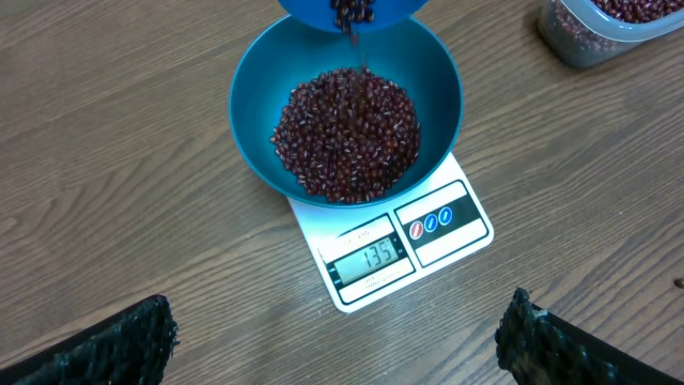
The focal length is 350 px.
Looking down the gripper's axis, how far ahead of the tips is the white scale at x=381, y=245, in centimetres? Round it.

Around 18 centimetres to go.

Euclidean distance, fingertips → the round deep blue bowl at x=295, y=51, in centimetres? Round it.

The round deep blue bowl at x=295, y=51 is 25 centimetres away.

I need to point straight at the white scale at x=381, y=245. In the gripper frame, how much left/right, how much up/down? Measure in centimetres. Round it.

The alignment correction needed for the white scale at x=381, y=245 in the gripper's own frame is 3 centimetres to the right and 10 centimetres down.

